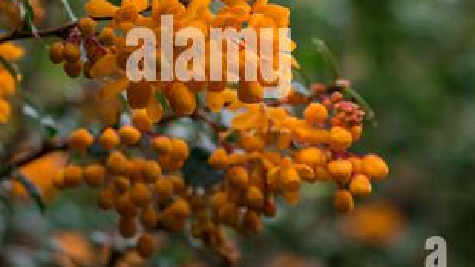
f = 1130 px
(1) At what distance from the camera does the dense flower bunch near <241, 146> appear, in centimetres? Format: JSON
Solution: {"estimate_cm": 26.7}
